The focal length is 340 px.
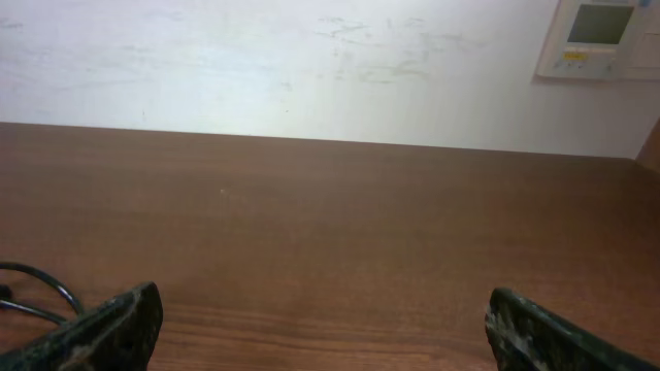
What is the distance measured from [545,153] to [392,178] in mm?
333

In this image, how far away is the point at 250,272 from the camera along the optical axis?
33.0 cm

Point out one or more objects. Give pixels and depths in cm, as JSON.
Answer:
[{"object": "wall panel", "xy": [600, 37], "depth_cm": 51.3}]

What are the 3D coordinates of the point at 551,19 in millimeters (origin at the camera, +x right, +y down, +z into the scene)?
(346, -255, 514)

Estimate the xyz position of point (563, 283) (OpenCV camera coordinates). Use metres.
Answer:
(0.240, 0.102, 0.338)

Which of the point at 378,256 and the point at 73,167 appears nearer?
the point at 378,256

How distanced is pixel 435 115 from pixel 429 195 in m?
0.189

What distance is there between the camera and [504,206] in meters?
0.458

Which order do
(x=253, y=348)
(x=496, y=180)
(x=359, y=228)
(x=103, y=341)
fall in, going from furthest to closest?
(x=496, y=180) → (x=359, y=228) → (x=253, y=348) → (x=103, y=341)

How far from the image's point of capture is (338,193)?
46.9cm

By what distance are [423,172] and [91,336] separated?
0.511 metres

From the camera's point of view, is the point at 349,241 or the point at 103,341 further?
the point at 349,241

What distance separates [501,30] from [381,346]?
0.509 m

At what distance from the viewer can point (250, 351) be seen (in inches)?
10.15

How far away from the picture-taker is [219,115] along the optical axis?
0.609 m

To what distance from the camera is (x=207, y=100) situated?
23.45 inches

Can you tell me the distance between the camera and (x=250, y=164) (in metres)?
0.530

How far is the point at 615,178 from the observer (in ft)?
1.810
